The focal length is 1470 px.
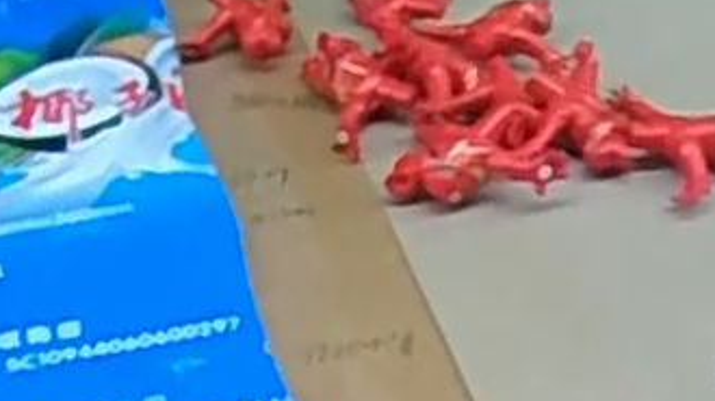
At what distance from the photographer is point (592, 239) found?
1.289 feet

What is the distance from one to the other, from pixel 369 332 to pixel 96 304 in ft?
0.226

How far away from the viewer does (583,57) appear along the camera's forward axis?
438 millimetres

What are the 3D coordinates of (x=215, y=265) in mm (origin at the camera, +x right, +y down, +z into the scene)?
(-37, 17, 382)

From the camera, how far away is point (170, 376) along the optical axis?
13.72 inches

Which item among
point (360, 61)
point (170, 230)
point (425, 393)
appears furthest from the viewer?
point (360, 61)

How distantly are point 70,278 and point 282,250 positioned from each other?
0.185ft

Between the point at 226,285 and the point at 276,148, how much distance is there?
0.066 meters

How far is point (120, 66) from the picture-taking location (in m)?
0.451

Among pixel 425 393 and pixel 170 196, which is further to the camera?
pixel 170 196

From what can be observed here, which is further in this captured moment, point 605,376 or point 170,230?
point 170,230

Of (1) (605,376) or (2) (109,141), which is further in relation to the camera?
(2) (109,141)

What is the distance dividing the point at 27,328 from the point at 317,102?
0.124m

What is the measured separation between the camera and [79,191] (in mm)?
403

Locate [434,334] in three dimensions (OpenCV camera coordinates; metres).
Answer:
(0.019, 0.033, 0.366)

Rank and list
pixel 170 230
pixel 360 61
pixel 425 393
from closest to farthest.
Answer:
1. pixel 425 393
2. pixel 170 230
3. pixel 360 61

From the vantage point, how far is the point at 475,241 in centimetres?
39.0

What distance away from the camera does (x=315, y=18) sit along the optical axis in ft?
1.606

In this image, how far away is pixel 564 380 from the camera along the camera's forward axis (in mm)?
351

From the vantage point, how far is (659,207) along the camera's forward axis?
1.328 feet

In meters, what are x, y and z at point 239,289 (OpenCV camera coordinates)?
(-0.030, 0.023, 0.374)

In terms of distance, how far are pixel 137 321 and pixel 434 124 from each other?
10.9 cm

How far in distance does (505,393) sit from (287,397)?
0.052m
